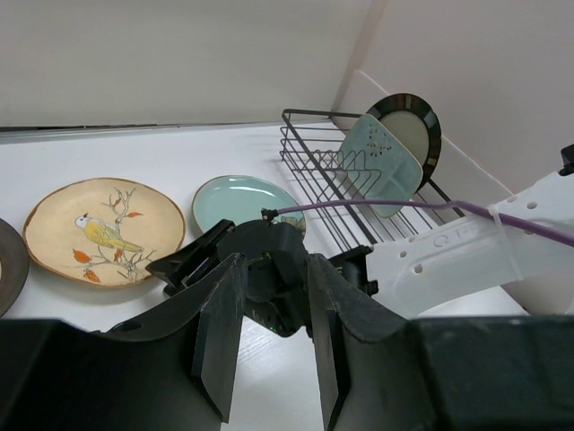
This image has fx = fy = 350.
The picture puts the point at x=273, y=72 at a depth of 811 millimetres.
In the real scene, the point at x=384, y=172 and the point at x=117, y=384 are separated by 698 millimetres, point to point.
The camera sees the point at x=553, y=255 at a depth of 253 millimetres.
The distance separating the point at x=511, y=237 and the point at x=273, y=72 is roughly 686 millimetres.
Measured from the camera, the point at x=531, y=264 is 263 millimetres away.
